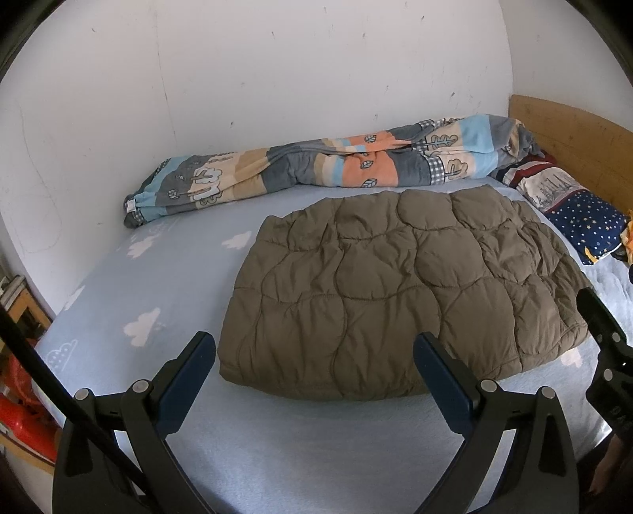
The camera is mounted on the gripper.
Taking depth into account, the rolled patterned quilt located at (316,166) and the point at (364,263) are 55.1 cm apart.
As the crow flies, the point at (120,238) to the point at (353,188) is 90.0 cm.
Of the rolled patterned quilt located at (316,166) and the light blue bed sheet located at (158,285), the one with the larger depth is the rolled patterned quilt.
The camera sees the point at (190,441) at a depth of 20.2 cm.
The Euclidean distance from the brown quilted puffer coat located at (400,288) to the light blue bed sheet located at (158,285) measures 48.8 cm.
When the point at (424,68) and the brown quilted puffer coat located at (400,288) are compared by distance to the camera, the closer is the brown quilted puffer coat located at (400,288).
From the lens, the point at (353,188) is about 72.6 cm away.
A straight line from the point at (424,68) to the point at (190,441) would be 148.4 cm long.
